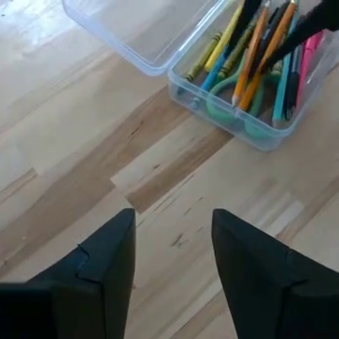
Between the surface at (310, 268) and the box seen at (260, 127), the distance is 0.246 meters.
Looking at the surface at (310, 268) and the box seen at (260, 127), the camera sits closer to the surface at (310, 268).
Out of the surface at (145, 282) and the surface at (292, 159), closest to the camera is the surface at (145, 282).
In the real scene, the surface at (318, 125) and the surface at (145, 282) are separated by 0.235 meters, point to point.
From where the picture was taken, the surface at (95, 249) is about 0.073 meters away.
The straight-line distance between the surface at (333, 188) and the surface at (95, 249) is 0.287 meters.
